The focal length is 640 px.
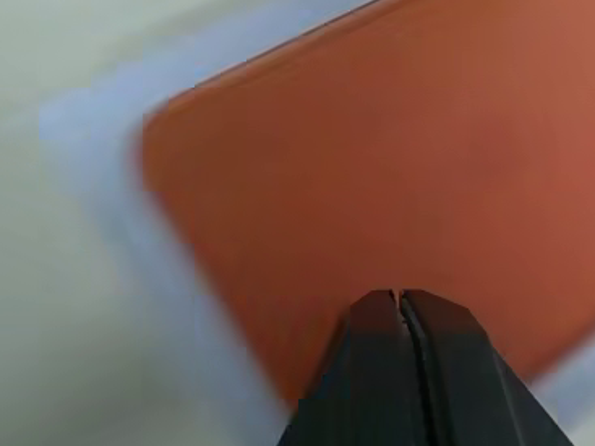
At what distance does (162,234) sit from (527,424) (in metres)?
0.063

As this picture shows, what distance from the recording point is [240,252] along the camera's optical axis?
103mm

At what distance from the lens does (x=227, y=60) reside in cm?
12.8

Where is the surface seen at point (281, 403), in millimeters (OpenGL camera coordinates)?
(-2, -27, -95)

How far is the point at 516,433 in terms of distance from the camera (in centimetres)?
6.2

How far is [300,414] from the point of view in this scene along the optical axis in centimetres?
6.9

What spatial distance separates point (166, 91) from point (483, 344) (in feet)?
0.245

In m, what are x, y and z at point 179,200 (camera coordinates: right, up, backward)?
(-0.019, 0.004, -0.105)

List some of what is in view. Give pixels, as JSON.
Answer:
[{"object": "phone", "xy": [480, 141]}]

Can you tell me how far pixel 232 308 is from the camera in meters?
0.099

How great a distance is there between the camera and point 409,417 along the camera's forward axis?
0.213 ft

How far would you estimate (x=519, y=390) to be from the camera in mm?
68

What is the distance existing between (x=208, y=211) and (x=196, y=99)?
0.82 inches

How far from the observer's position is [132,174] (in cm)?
10.7

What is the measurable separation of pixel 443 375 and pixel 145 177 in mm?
61
